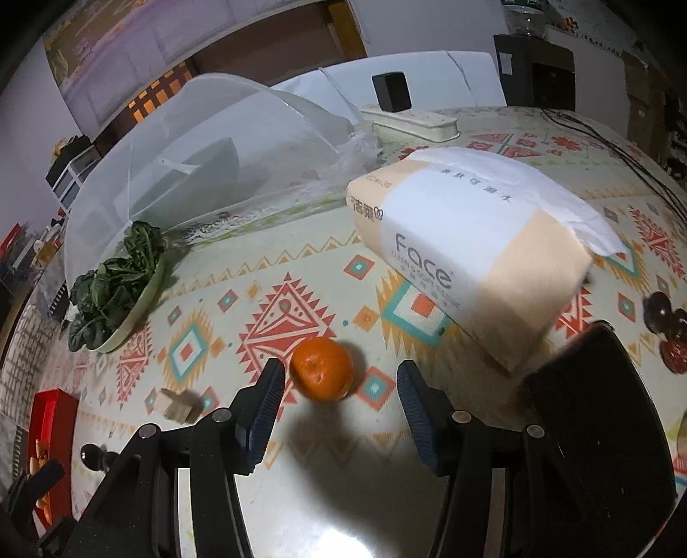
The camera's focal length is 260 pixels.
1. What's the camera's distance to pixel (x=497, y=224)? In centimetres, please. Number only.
9.3
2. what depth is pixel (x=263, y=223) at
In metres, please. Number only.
0.259
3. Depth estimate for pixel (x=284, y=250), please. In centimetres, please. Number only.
22.6
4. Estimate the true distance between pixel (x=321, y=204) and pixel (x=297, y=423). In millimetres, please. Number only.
189
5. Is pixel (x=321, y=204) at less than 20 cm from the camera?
no
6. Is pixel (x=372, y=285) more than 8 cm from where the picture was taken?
yes
